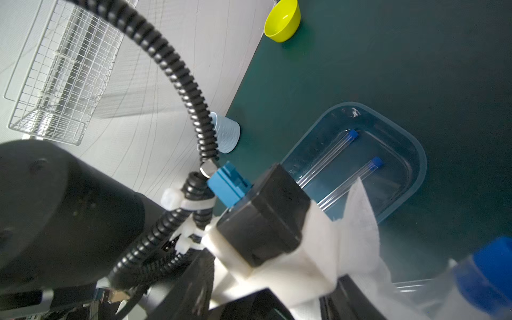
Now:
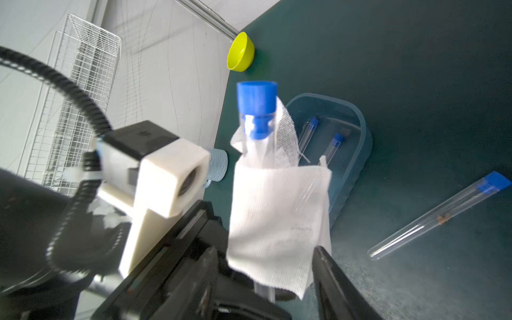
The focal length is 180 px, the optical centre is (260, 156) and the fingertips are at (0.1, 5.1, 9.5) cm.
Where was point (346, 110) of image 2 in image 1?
[402, 140]
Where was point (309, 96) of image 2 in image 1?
[363, 109]
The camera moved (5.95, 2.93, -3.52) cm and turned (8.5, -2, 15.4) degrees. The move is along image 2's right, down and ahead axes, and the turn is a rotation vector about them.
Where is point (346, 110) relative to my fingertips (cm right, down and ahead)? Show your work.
Match in image 1: (402, 140)
Lens distortion: small
Corrected for the turn = (402, 140) rotated by (-8.5, 2, -15.4) degrees = (404, 128)
Parallax in x = 404 - 346 = 58 px
Pixels from centre = 404 - 260 = 144 px
Depth = (focal length * move right - pixels from centre * move ahead) / parallax = (180 * 5.95 - 144 * (-3.52)) / 58 = (1071 - (-506.88)) / 58 = 1577.88 / 58 = 27.2 cm
Right of the camera ≈ 12.9 cm
Down from the camera ≈ -6.5 cm
From the fingertips = (right, down, depth) - fingertips = (12.9, -6.5, 27.2) - (0.1, 5.1, 9.5) = (12.8, -11.6, 17.7) cm
Between the fingers? no
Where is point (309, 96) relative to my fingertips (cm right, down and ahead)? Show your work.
Match in image 1: (363, 109)
Lens distortion: small
Corrected for the turn = (363, 109) rotated by (-8.5, 2, -15.4) degrees = (355, 110)
Parallax in x = 355 - 309 = 46 px
Pixels from centre = 355 - 260 = 95 px
Depth = (focal length * move right - pixels from centre * move ahead) / parallax = (180 * 5.95 - 95 * (-3.52)) / 46 = (1071 - (-334.4)) / 46 = 1405.4 / 46 = 30.6 cm
Right of the camera ≈ 8.3 cm
Down from the camera ≈ -9.5 cm
From the fingertips = (right, down, depth) - fingertips = (8.3, -9.5, 30.6) - (0.1, 5.1, 9.5) = (8.2, -14.6, 21.1) cm
Between the fingers? no
